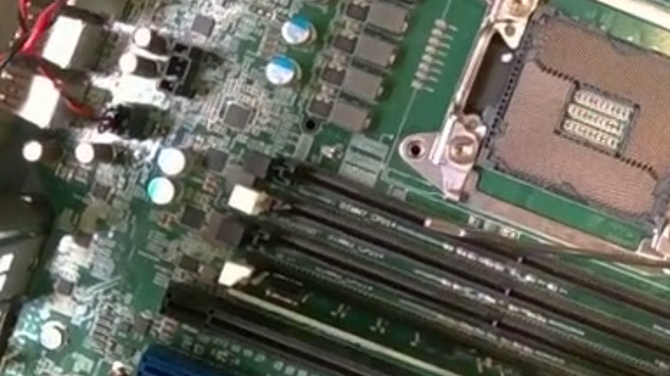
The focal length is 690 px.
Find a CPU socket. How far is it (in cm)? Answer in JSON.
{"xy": [634, 132], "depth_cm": 20.7}
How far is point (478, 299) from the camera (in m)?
0.209
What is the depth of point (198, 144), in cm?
20.8
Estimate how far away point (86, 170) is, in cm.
20.9
